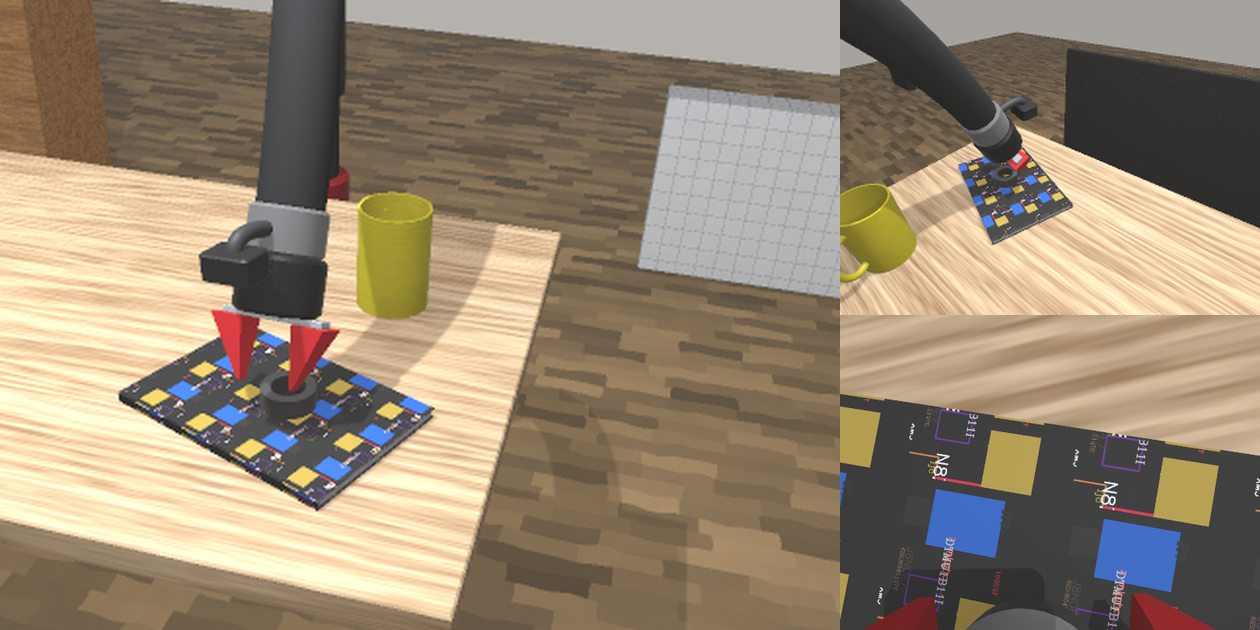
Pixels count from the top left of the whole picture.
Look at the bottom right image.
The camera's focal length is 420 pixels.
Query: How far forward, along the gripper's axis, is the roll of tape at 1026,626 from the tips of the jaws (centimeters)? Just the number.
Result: 1.1
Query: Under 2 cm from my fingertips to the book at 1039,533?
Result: no
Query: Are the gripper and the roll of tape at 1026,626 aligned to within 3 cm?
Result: yes
